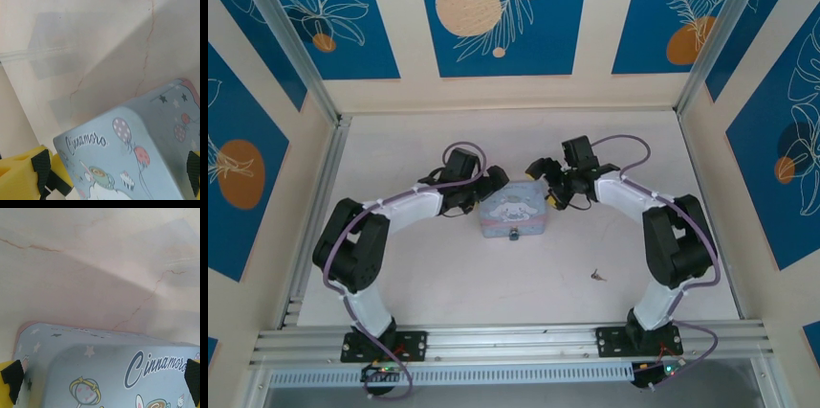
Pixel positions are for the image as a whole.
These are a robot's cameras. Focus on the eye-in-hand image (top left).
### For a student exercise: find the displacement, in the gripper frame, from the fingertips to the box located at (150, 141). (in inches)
The TCP reaches the box located at (150, 141) after a tool-frame translation of 0.7 inches to the right, 0.5 inches up and 0.0 inches forward.

